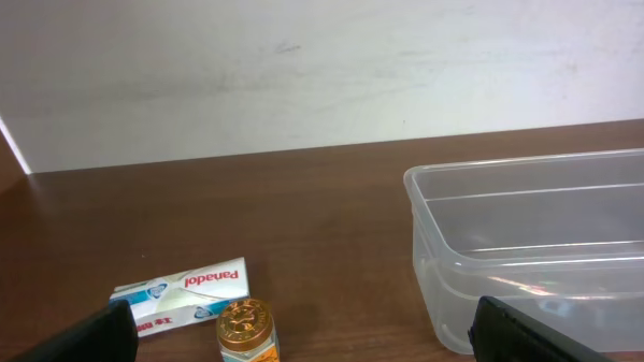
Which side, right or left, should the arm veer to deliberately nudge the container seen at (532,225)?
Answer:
right
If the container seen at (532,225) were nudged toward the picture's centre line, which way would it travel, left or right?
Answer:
left
